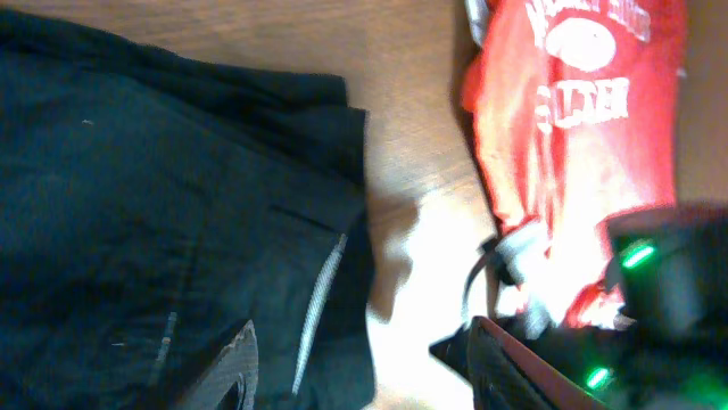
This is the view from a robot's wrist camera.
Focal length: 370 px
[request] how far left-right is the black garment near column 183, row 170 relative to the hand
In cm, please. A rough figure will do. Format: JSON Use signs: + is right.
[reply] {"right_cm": -12}
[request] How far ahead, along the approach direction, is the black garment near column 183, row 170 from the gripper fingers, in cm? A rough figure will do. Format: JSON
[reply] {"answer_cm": 16}
